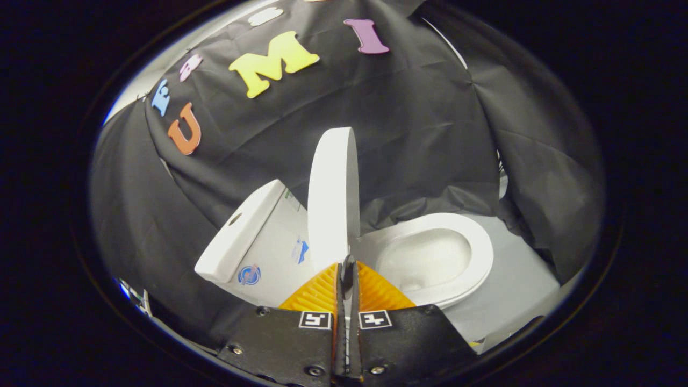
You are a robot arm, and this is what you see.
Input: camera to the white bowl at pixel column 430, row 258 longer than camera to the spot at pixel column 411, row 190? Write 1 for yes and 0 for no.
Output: 0
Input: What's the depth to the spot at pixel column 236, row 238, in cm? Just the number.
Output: 25.7
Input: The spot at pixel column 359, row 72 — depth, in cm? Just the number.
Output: 61.9
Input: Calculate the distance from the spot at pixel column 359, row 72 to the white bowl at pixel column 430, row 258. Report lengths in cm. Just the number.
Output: 95.0
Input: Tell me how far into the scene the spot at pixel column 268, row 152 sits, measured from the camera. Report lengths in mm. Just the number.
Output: 834
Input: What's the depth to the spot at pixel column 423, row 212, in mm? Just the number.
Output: 1171
